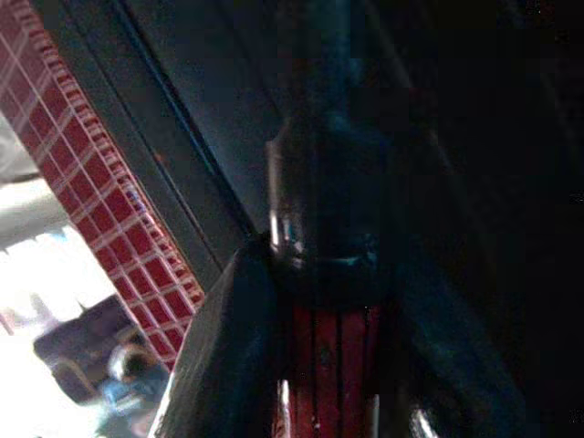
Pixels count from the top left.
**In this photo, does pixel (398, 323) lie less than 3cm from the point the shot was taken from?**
nope

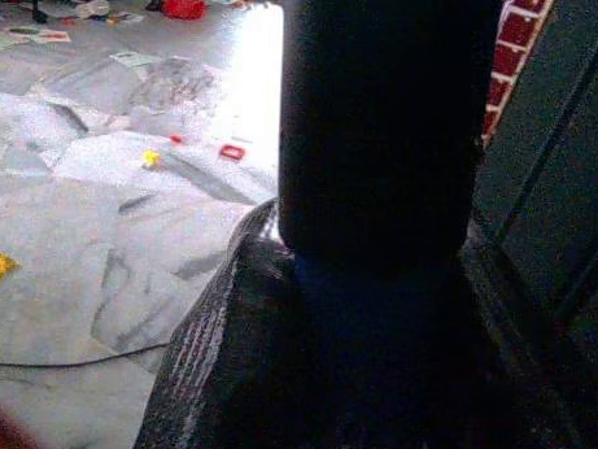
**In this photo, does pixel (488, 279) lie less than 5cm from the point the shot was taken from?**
nope

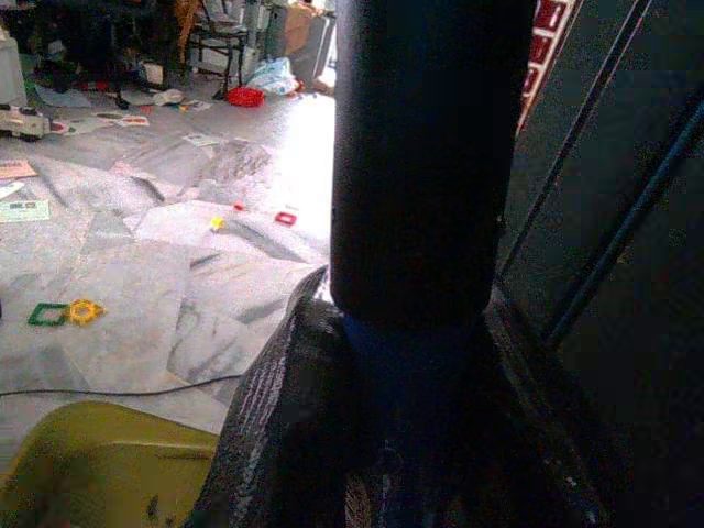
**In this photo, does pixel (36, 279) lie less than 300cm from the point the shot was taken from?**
yep

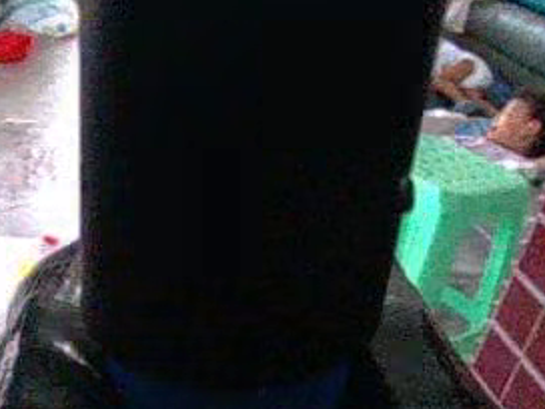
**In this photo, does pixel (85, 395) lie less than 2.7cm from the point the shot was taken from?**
nope

